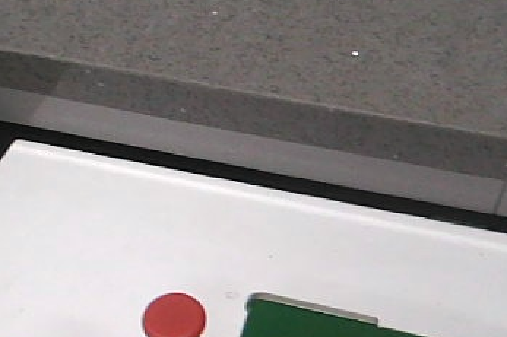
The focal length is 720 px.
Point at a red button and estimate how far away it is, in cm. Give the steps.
Position in the image: (174, 318)
Opposite edges: (143, 320), (205, 320)
Apparent span = 205 - 143 = 62 px
Physical span ≈ 3.6 cm
Distance = focal length · physical span / apparent span = 720 · 3.6 / 62 = 41.8 cm
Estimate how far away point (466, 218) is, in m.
0.58
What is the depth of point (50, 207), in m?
0.58
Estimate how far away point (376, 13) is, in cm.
60.2
